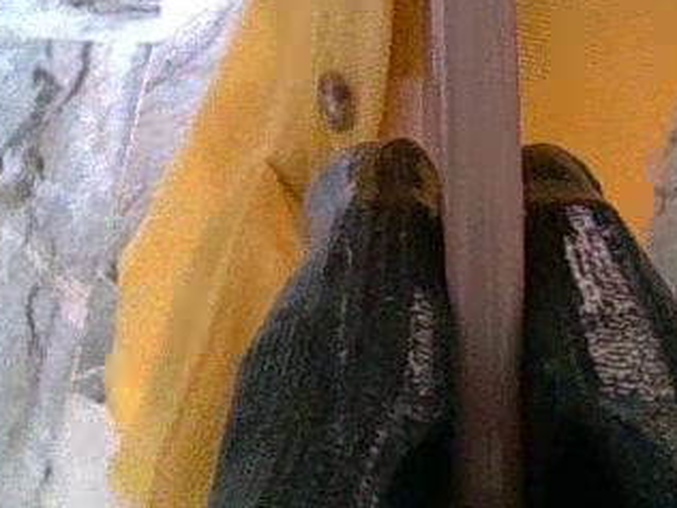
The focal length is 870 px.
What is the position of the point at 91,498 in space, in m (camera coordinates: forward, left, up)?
(0.804, 0.218, -0.214)

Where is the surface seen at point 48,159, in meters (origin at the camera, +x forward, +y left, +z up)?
(0.987, 0.324, 0.107)

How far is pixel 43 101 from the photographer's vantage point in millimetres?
1030

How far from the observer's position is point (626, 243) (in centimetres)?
7.1

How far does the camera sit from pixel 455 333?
0.220 ft

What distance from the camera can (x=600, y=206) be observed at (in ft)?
0.25

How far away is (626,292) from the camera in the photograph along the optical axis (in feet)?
0.22

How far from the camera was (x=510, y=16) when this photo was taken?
0.260 ft

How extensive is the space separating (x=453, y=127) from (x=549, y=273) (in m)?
0.01

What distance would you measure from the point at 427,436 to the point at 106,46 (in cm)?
109.3

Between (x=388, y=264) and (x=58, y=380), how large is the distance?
84.3 cm

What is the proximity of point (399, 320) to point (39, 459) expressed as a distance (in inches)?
32.40

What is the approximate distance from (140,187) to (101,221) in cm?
5.7

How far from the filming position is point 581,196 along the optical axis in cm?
7.6

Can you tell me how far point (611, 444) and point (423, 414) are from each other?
13 mm

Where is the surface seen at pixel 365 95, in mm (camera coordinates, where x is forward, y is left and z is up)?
(109, -3, 20)

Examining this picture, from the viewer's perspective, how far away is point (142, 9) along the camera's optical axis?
1.11m

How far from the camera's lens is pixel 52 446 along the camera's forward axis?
0.83 meters
